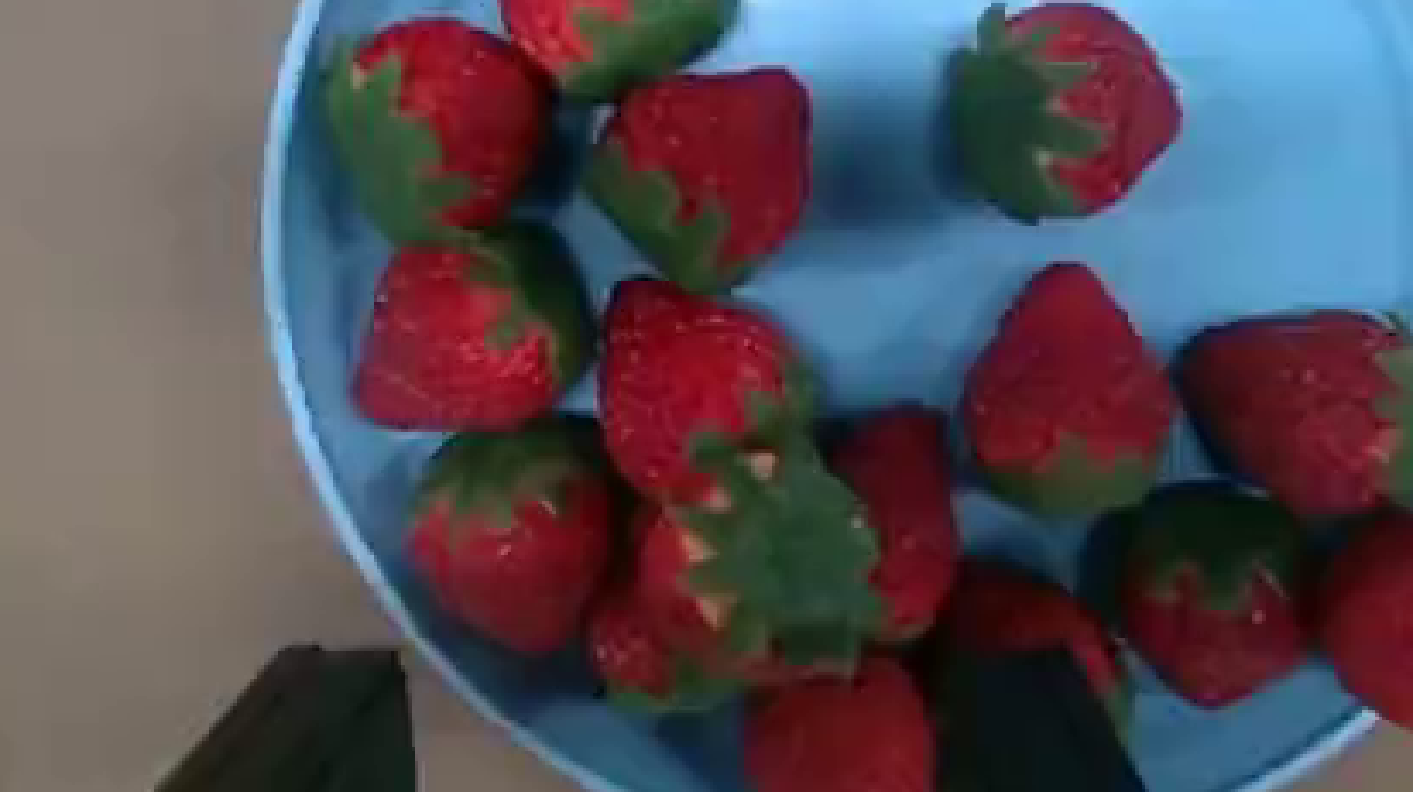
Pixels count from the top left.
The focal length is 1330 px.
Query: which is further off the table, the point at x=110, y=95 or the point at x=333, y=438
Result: The one that's higher is the point at x=333, y=438.
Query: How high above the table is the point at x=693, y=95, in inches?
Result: The point at x=693, y=95 is 1.0 inches above the table.
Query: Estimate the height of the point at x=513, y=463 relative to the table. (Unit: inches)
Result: Measured up from the table, the point at x=513, y=463 is at 1.1 inches.
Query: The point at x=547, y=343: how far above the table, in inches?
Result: Relative to the table, the height of the point at x=547, y=343 is 1.1 inches.
